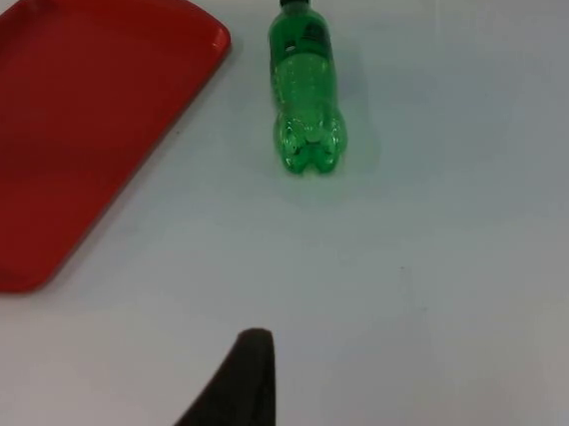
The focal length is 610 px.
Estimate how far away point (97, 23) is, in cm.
66.9
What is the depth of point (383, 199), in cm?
49.2
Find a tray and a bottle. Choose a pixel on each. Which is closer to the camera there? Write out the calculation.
Tray: at (94, 64), depth ≈ 62.1 cm
Bottle: at (308, 126), depth ≈ 47.8 cm
Compare the depths: 47.8 < 62.1
Closer to the camera: bottle
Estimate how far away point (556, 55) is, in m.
0.60
